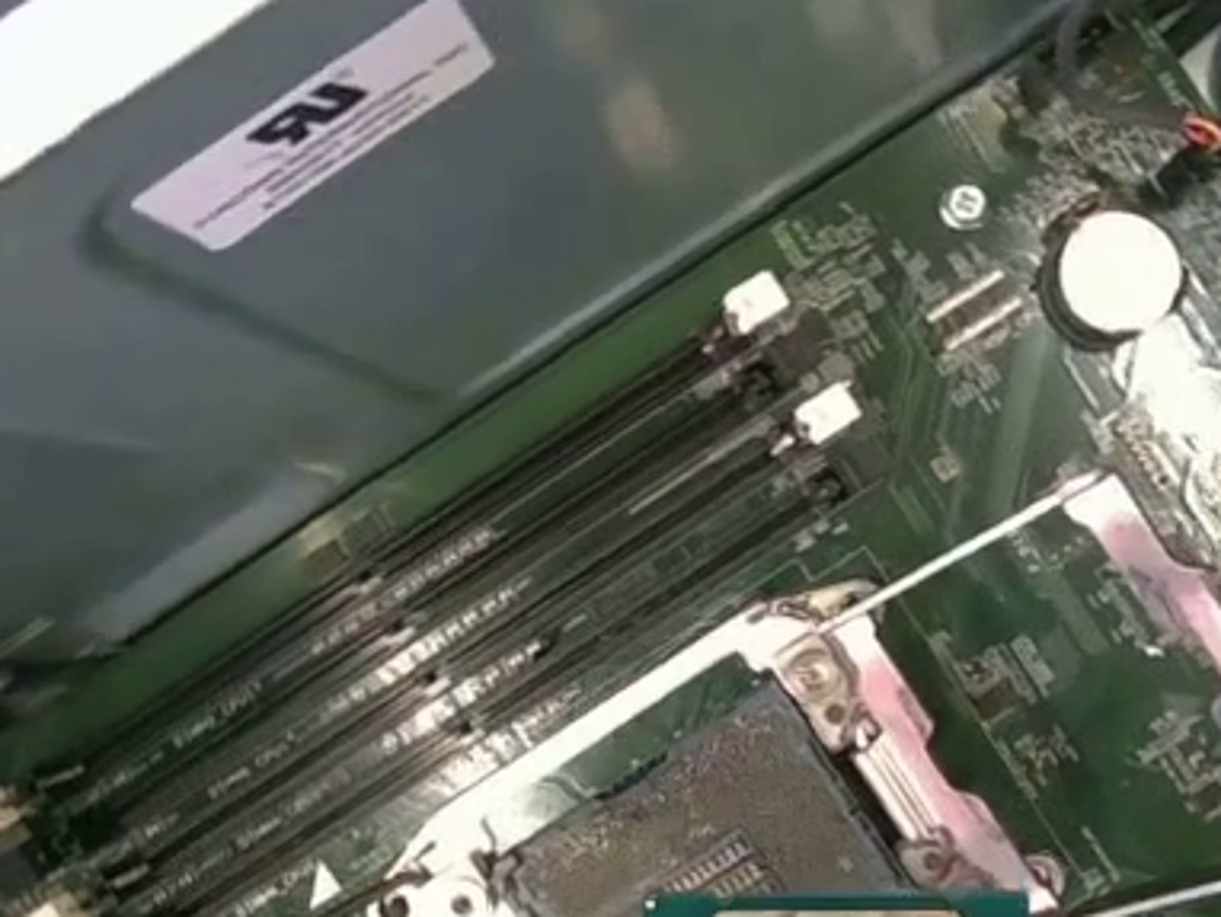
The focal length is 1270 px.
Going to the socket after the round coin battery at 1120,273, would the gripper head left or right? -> left
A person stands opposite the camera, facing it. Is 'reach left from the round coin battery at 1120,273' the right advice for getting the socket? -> no
